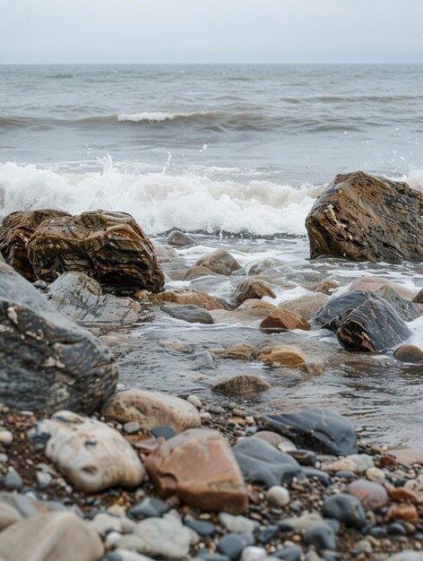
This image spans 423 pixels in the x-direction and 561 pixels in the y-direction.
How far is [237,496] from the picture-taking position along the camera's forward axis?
275 centimetres

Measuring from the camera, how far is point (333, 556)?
100 inches

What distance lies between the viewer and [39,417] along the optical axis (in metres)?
3.14

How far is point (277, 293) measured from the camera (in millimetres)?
7504

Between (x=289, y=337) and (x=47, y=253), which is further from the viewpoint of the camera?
(x=47, y=253)

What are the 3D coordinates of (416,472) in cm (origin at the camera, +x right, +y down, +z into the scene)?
(99, 93, 345)

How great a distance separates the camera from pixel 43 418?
10.3 ft

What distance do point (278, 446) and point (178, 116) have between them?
21600 mm

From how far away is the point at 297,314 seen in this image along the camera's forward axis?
6.35m

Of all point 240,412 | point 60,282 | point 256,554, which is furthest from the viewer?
point 60,282

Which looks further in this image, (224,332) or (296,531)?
(224,332)

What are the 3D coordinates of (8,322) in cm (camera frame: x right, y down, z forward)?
(-92, 19, 322)

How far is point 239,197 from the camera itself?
13031 millimetres

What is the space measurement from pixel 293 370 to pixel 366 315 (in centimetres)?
108

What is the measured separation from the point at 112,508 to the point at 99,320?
3631 millimetres

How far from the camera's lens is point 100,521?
2512 mm

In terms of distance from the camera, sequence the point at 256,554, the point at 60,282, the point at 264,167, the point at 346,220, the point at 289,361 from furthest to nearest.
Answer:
1. the point at 264,167
2. the point at 346,220
3. the point at 60,282
4. the point at 289,361
5. the point at 256,554

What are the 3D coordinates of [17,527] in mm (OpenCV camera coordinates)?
(-603, 767, 2215)

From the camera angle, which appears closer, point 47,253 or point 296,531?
point 296,531

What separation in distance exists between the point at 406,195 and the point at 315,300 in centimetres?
336

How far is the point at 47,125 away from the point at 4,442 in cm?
2113

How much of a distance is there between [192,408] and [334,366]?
1.88 meters

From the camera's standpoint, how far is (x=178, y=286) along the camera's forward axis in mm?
7688
